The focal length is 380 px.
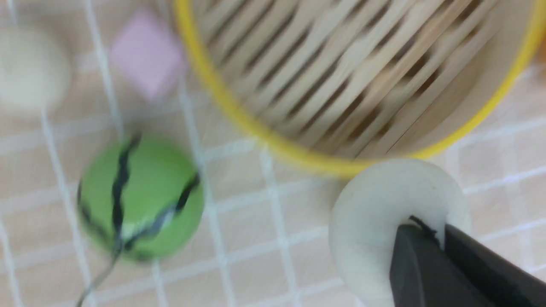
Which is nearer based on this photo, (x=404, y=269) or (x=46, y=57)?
(x=404, y=269)

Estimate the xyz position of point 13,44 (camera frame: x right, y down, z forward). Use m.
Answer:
(-0.163, -0.072, 0.241)

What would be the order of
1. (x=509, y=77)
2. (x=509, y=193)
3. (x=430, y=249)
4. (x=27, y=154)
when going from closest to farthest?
(x=430, y=249) → (x=509, y=77) → (x=27, y=154) → (x=509, y=193)

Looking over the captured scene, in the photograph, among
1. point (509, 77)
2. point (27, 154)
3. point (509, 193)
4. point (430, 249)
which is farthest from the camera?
point (509, 193)

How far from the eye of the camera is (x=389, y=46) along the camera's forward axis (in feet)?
0.86

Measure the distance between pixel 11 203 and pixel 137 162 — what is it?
12.9 centimetres

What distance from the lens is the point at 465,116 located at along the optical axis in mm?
245

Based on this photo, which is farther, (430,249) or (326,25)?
(326,25)

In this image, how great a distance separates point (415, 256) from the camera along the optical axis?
0.10 m

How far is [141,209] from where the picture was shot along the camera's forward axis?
0.705ft

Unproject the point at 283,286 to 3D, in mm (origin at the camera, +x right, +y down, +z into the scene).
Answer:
(7, 100, 302)

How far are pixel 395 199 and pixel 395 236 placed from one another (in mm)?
11

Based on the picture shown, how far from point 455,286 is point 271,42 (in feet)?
0.67

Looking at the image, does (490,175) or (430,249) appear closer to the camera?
(430,249)

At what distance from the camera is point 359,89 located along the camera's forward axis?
0.27 m

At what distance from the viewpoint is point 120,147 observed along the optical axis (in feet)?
0.74

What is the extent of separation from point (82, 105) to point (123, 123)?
30 millimetres

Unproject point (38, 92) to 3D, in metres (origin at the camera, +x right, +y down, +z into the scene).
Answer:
(-0.153, -0.043, 0.251)

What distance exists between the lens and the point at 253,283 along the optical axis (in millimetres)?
299

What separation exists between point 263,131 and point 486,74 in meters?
0.15

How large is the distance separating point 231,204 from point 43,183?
0.14 m

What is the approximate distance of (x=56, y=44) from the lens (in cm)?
25.9

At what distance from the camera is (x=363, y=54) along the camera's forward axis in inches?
10.29
